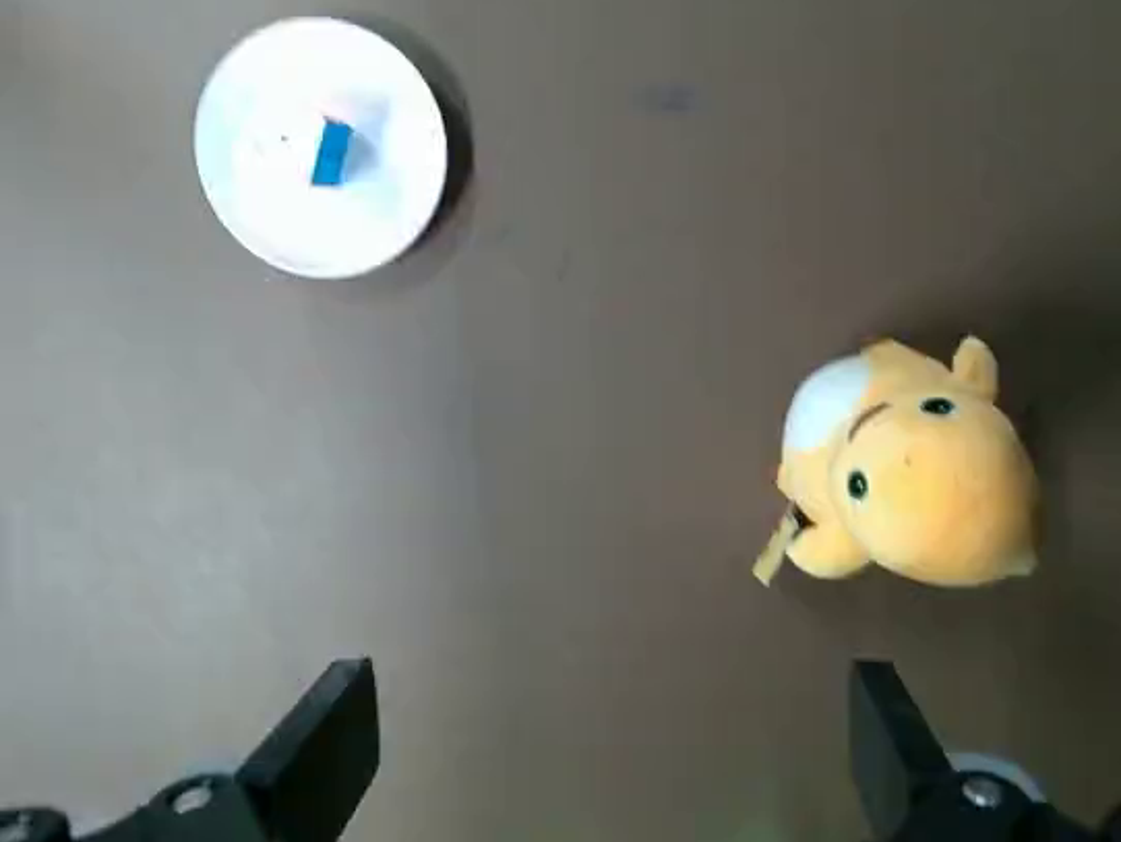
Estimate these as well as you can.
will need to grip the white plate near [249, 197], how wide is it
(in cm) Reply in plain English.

Somewhere near 19.2 centimeters.

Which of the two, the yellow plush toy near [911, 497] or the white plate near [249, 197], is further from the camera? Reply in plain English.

The white plate.

